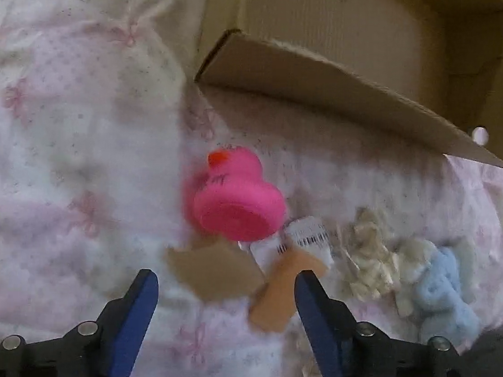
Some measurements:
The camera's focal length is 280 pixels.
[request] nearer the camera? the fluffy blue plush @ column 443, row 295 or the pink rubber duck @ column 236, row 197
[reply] the pink rubber duck
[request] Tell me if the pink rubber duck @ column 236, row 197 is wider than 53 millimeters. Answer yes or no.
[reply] no
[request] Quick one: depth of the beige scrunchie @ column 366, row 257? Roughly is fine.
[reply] 16 centimeters
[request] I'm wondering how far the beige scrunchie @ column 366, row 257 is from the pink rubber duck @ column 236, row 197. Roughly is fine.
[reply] 11 centimeters
